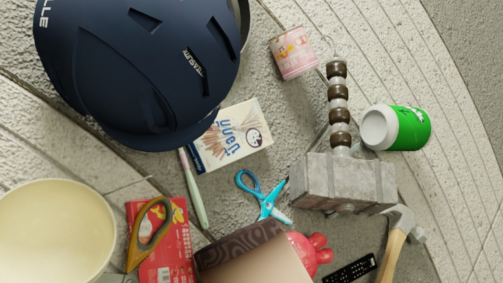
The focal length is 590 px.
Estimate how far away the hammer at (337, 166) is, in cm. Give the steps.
Edge pixels: (326, 35), (302, 208)
Actual span parallel to the image plane ≈ 30.8 cm
Apparent span = √((326 − 302)² + (208 − 35)²) = 175 px
Distance = focal length × actual span ÷ apparent span = 590 × 30.8 ÷ 175 = 103.8 cm
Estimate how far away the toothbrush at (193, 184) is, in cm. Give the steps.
Edge pixels: (180, 147), (206, 230)
Actual span parallel to the image plane ≈ 12.9 cm
Apparent span = √((206 − 180)² + (230 − 147)²) = 87 px
Distance = focal length × actual span ÷ apparent span = 590 × 12.9 ÷ 87 = 87.5 cm
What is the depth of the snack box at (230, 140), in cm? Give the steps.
Edge pixels: (188, 152), (265, 118)
Actual span parallel to the image plane ≈ 13.1 cm
Apparent span = √((265 − 188)² + (152 − 118)²) = 84 px
Distance = focal length × actual span ÷ apparent span = 590 × 13.1 ÷ 84 = 92.0 cm
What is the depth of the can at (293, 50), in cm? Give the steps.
Edge pixels: (284, 32), (302, 74)
Actual span parallel to the image plane ≈ 7.9 cm
Apparent span = √((302 − 284)² + (74 − 32)²) = 46 px
Distance = focal length × actual span ÷ apparent span = 590 × 7.9 ÷ 46 = 101.3 cm
